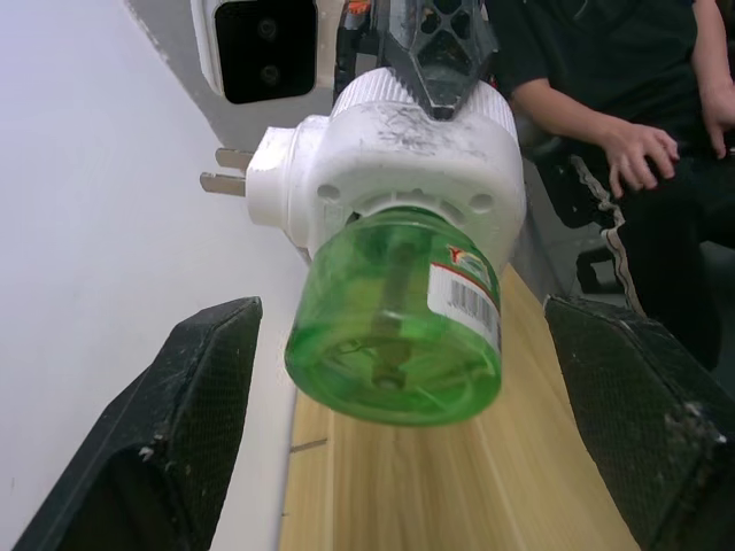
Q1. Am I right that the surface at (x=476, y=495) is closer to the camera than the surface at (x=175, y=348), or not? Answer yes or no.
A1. no

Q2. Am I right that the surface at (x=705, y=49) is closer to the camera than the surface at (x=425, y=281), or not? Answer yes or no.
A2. no

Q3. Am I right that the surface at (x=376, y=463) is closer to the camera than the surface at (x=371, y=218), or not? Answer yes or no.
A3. no

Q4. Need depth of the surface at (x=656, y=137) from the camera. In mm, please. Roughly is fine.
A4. Its depth is about 862 mm.

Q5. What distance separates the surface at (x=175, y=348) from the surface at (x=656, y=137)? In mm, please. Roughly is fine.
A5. Looks like 1019 mm.

